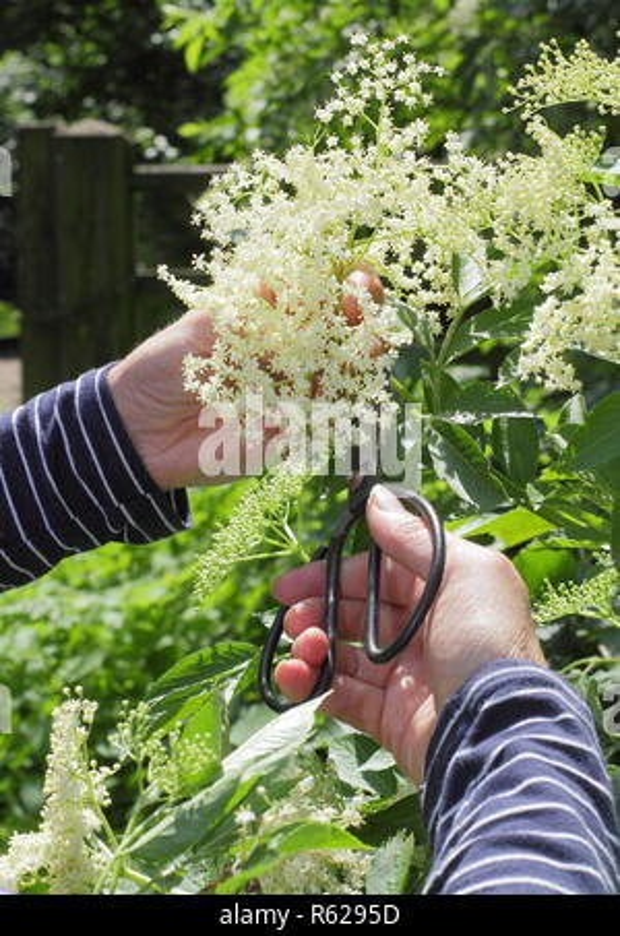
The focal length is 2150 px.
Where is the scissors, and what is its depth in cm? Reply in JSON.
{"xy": [373, 591], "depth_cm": 80.3}
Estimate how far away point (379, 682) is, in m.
0.822
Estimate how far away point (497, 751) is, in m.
0.703
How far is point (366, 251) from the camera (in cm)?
84.4
